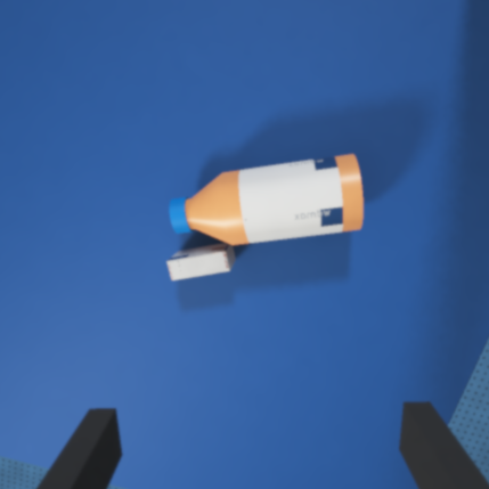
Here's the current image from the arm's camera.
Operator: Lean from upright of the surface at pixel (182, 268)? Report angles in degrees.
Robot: 90
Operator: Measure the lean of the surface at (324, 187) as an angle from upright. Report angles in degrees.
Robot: 71
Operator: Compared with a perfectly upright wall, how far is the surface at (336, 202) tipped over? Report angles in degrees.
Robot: 86
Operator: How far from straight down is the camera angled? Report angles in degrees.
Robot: 15
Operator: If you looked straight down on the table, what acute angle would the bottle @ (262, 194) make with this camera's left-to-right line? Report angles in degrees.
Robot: 9
